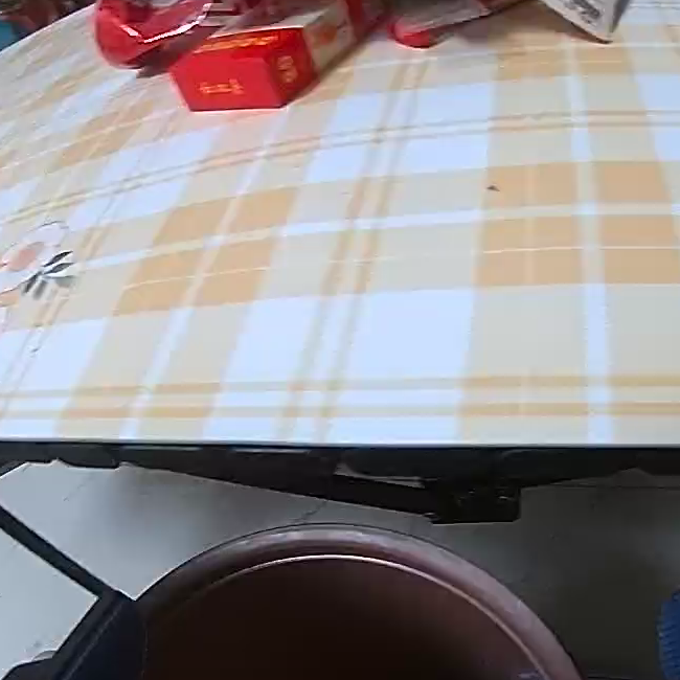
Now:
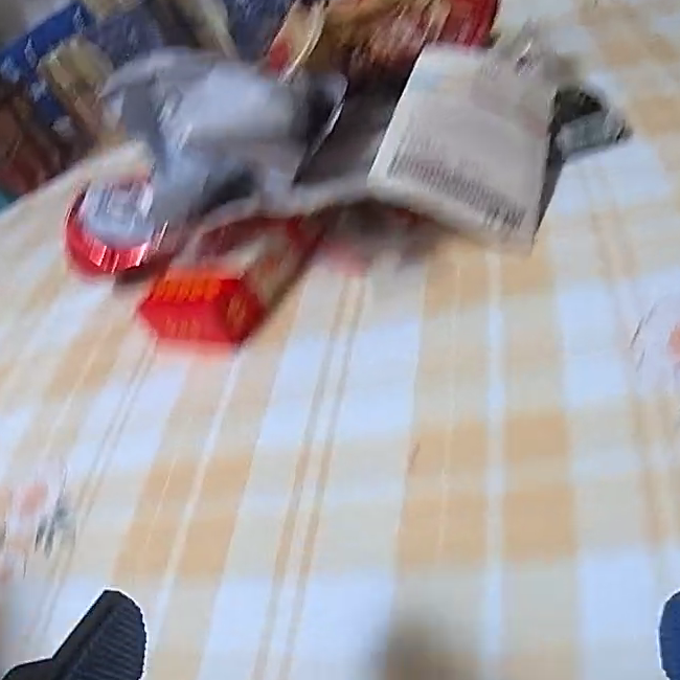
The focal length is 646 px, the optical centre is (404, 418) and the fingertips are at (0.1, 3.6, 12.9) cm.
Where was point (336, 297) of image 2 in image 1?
[397, 64]
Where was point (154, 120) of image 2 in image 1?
out of view
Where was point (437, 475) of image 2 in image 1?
[520, 205]
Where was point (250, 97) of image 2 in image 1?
out of view
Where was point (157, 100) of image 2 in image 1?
out of view
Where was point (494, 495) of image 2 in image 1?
[585, 224]
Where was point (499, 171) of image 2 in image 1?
out of view
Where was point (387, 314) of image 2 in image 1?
[455, 77]
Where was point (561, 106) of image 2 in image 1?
out of view
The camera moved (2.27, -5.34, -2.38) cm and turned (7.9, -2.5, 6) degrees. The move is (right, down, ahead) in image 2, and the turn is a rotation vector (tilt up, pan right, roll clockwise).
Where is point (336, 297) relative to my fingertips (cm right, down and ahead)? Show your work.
In image 1: (397, 64)
Lens distortion: too large to triangulate
Depth ≈ 26.3 cm
Right of the camera = (x - centre x) × depth / focal length = (336 - 404) × 26.3 / 646 = -2.8 cm
Down from the camera = (y - centre y) × depth / focal length = (297 - 418) × 26.3 / 646 = -4.9 cm
Offset = (right, down, depth) - fingertips = (-2.8, -4.9, 26.3) - (0.1, 3.6, 12.9) = (-2.9, -8.5, 13.4) cm
Between the fingers? no
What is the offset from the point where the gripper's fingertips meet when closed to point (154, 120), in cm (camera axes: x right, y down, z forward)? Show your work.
In image 1: out of view, so can't triangulate
Depth ≈ 24.6 cm
Right of the camera ≈ -11.0 cm
Down from the camera ≈ -13.1 cm
Offset = (right, down, depth) - fingertips = (-11.0, -13.1, 24.6) - (0.1, 3.6, 12.9) = (-11.1, -16.7, 11.7) cm
Between the fingers? no
